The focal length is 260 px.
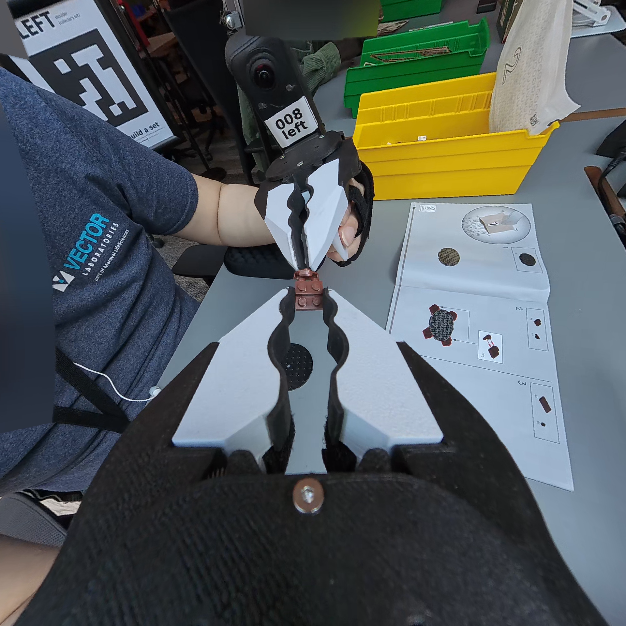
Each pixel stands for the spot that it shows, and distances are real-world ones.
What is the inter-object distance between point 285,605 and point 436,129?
0.690m

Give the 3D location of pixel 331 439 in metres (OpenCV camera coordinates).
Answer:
(0.019, 0.134, 0.278)

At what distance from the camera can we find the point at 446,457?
0.060 m

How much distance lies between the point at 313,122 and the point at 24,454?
1.350 ft

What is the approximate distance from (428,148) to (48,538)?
77.3 centimetres

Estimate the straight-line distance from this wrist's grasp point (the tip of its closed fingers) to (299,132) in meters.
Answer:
0.171

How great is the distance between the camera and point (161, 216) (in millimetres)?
390

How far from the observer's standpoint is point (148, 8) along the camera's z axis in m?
3.044

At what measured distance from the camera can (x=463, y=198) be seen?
446mm

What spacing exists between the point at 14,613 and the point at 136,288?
11.91 inches

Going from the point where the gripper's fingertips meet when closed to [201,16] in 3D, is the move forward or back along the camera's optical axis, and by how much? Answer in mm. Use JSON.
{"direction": "forward", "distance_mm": 808}

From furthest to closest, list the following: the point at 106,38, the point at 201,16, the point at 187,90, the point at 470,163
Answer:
the point at 187,90
the point at 201,16
the point at 106,38
the point at 470,163

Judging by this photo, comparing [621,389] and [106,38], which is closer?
[621,389]

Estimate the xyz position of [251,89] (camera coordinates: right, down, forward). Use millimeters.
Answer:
(-46, -170, 199)

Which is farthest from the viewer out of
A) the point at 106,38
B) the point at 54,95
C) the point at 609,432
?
the point at 106,38

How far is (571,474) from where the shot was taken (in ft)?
0.742

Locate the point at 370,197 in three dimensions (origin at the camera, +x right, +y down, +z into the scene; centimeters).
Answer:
(5.6, -11.2, 25.4)

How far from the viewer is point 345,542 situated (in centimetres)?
4.4

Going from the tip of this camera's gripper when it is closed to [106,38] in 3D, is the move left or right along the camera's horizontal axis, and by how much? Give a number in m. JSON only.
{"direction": "left", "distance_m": 0.437}

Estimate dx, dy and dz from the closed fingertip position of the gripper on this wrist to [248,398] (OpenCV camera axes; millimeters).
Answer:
(-16, 37, -79)

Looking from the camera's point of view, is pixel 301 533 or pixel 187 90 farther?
pixel 187 90

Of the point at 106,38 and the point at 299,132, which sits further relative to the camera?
the point at 106,38

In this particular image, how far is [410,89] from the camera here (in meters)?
0.494

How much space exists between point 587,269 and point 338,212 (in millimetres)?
360

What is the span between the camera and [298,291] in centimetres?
14.8

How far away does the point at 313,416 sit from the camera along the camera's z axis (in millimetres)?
299

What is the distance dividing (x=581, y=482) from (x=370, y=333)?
27.6cm
